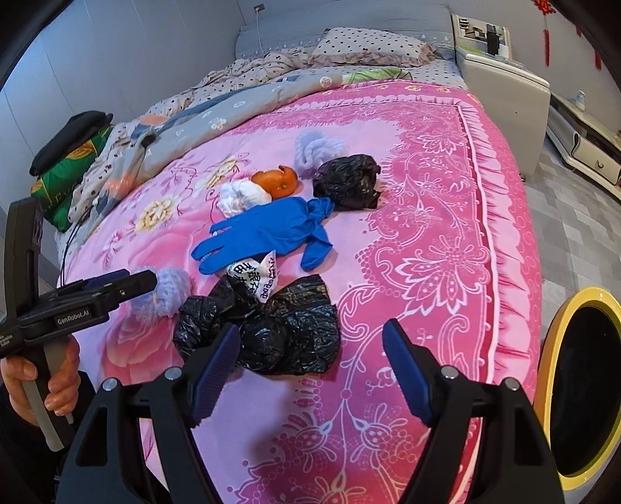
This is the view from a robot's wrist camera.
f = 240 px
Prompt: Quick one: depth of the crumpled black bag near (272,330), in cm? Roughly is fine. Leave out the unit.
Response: 15

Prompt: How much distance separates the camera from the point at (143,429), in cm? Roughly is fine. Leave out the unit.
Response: 13

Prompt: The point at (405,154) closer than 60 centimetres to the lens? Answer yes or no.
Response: yes

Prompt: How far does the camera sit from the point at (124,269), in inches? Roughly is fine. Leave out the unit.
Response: 9

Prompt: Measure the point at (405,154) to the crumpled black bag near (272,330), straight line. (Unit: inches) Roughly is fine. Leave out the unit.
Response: 11

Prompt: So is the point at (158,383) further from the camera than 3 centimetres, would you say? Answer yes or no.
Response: yes

